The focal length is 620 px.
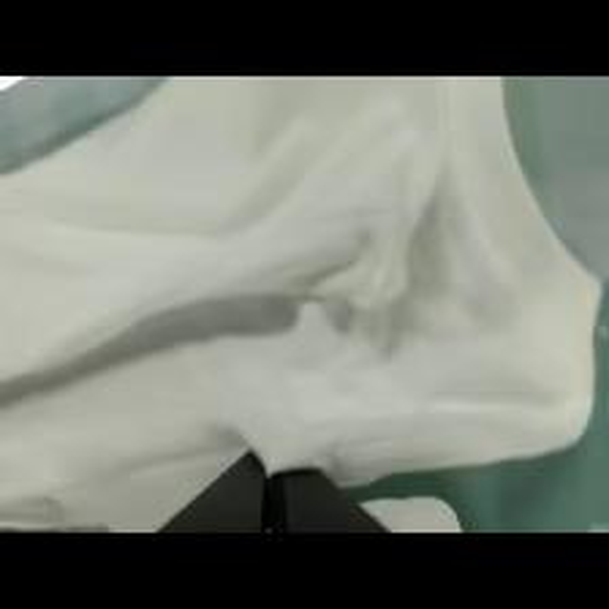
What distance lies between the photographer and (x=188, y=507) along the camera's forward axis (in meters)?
0.143

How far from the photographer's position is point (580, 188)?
23.9 cm

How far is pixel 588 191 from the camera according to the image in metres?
0.238

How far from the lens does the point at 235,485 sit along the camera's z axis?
157mm

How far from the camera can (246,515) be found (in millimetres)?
140

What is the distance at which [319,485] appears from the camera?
158mm

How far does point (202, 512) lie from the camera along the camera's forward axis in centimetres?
14.0
